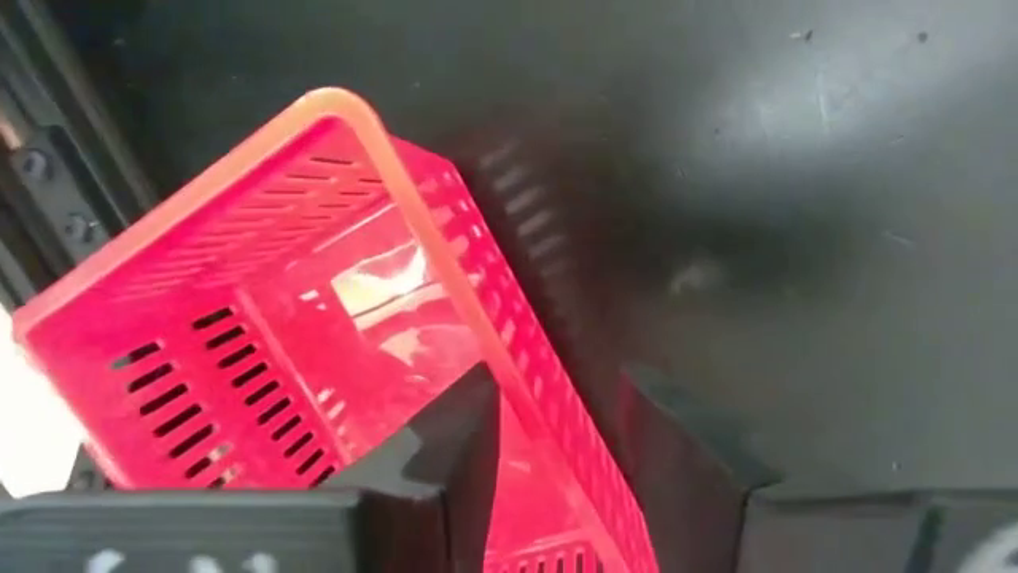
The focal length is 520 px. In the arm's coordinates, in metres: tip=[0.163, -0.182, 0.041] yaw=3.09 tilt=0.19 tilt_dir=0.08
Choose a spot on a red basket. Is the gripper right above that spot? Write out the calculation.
Red basket: at (248, 339)
Going straight down, the gripper lands at: (561, 381)
Offset right in the image ≈ -0.099 m
Offset up in the image ≈ -0.014 m (measured in the arm's xy plane; from this camera angle, the point appears above the landing spot)
Image right, in the arm's axes = (cos(yaw), sin(yaw)) = (cos(3.09), sin(3.09)) = (-0.999, 0.052)
Image up, in the arm's axes = (-sin(yaw), cos(yaw)) = (-0.052, -0.999)
Move = offset right × image right + offset up × image up = -0.099 × (-0.999, 0.052) + (-0.014) × (-0.052, -0.999) = (0.100, 0.009) m
Target = tip + move = (0.163, -0.182) + (0.100, 0.009) = (0.263, -0.173) m
Length of the move = √(0.100² + 0.009²) = 0.100 m
Lined up (within 0.02 m)? 0.100 ≥ 0.02, so no
